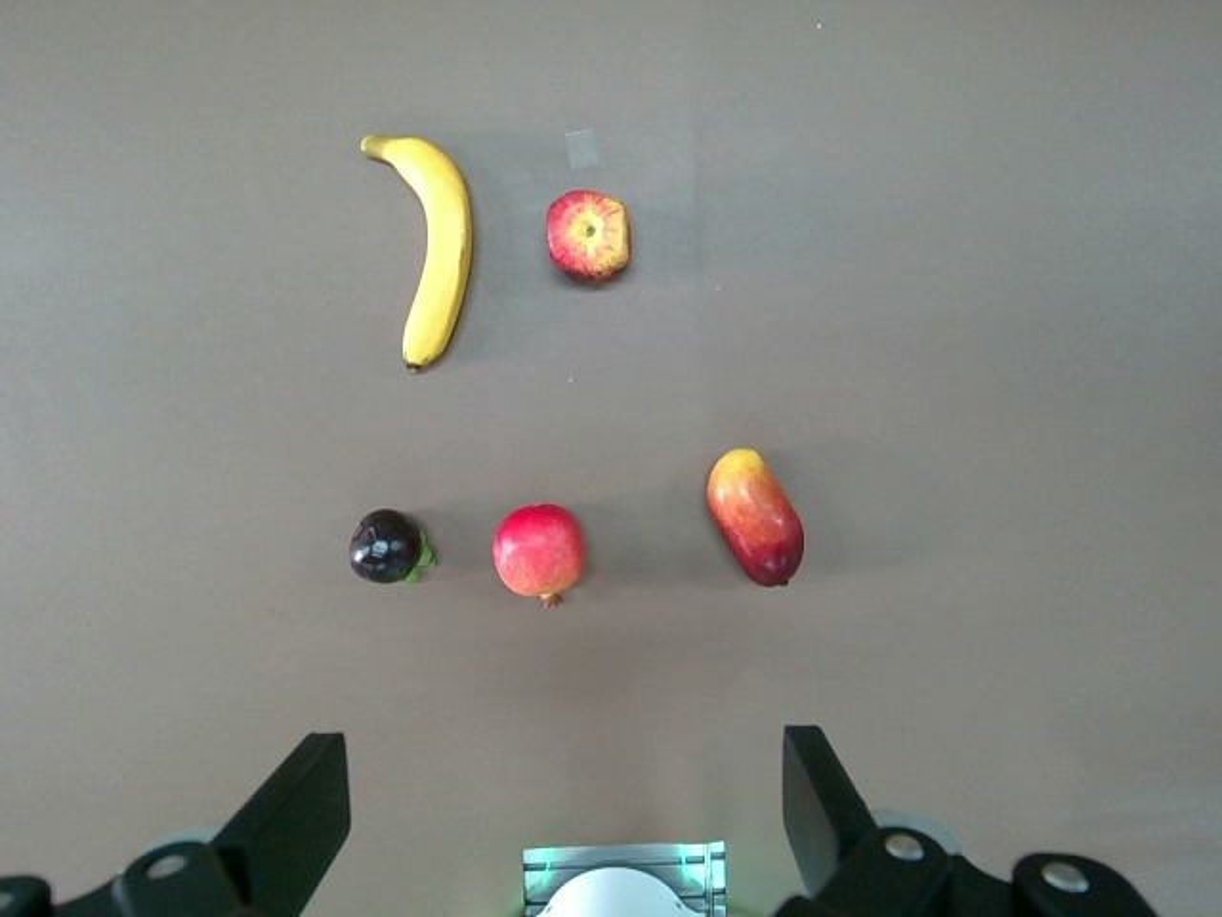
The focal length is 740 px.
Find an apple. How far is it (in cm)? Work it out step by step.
Pixel: (587, 220)
Opposite edges: (588, 190), (588, 279)
Size in pixels = 279 - 190 = 89 px
Real size ≈ 6.7 cm
Depth = focal length * real size / size in pixels = 740 * 6.7 / 89 = 55.7 cm
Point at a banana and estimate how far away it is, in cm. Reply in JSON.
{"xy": [413, 157], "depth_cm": 58.8}
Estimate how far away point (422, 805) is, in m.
0.706
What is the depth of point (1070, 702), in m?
0.689
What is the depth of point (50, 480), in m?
0.653
